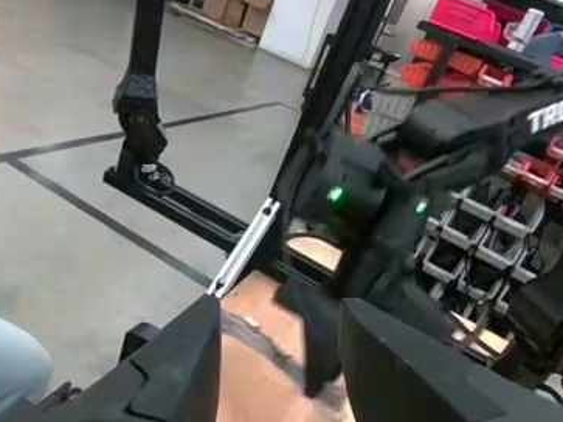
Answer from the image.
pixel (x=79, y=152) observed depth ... 267.8 centimeters
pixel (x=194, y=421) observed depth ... 7.2 centimeters
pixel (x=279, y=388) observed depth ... 51.5 centimeters
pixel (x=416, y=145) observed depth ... 41.1 centimeters
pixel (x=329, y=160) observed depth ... 39.7 centimeters
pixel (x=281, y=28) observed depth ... 598.3 centimeters
